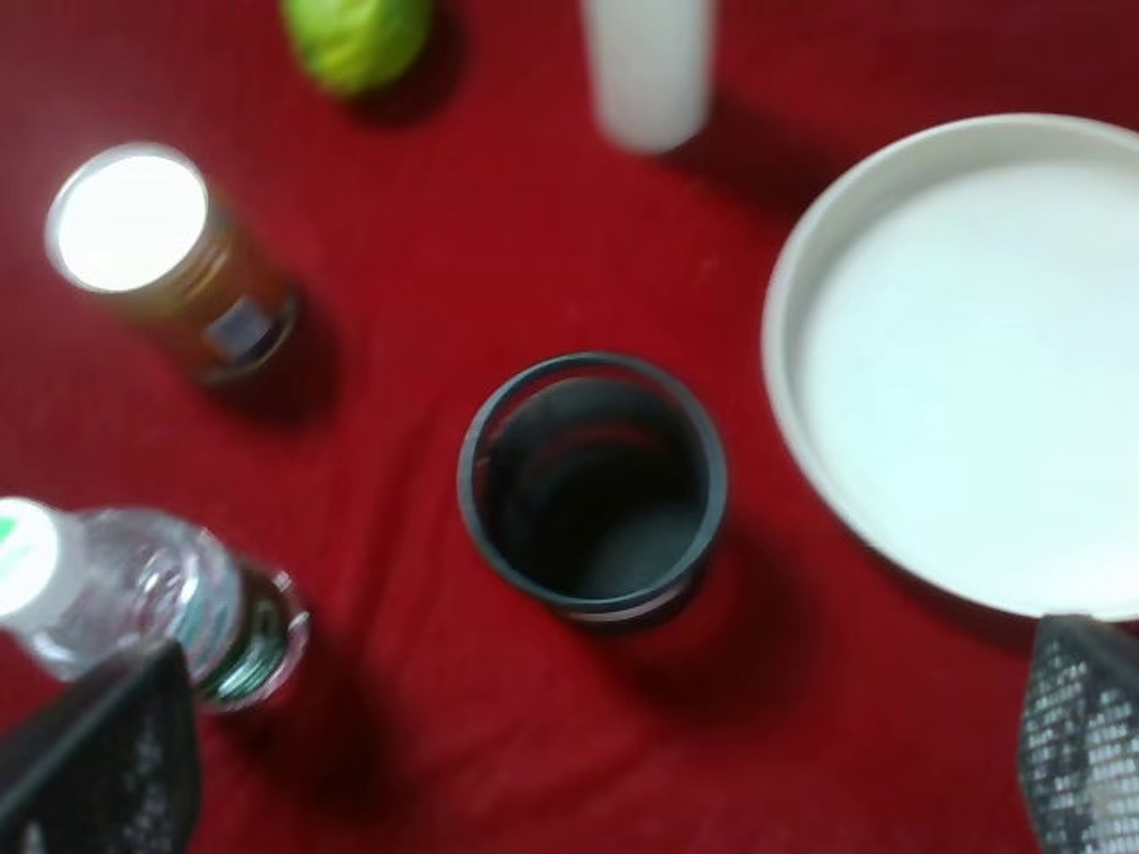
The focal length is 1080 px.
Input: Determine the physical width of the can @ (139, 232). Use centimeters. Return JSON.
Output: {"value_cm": 5.7}
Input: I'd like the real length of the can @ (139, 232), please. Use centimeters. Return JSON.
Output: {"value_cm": 10.8}
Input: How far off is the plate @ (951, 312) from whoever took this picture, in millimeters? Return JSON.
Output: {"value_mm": 465}
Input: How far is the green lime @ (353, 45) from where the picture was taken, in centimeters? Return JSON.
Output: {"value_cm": 48.3}
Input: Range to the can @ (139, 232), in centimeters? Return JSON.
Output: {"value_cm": 40.5}
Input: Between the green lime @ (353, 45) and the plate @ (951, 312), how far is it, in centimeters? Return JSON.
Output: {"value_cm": 28.5}
